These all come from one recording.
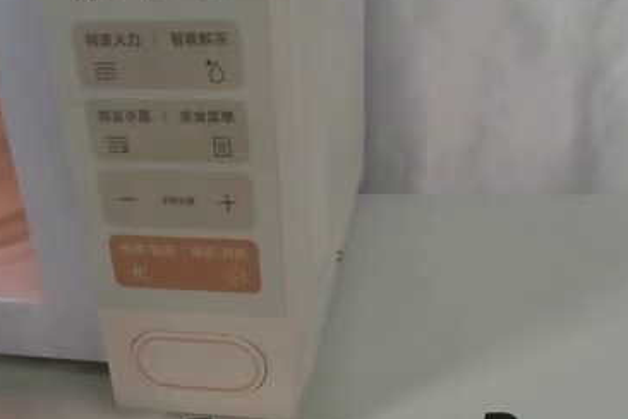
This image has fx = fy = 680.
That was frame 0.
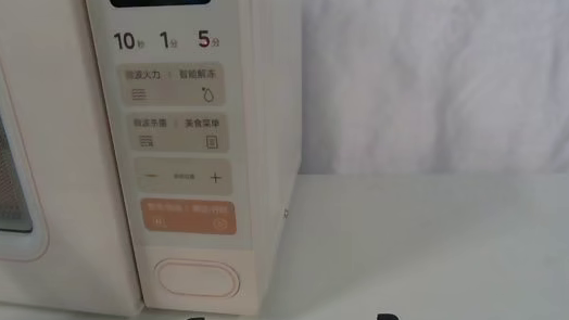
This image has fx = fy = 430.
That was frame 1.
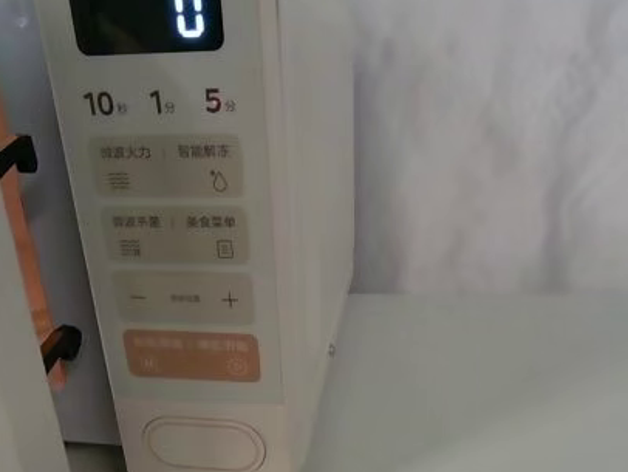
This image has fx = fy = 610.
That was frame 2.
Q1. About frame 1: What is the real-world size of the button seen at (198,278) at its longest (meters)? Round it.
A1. The object referred to as the button seen at (198,278) is roughly 0.06 m long.

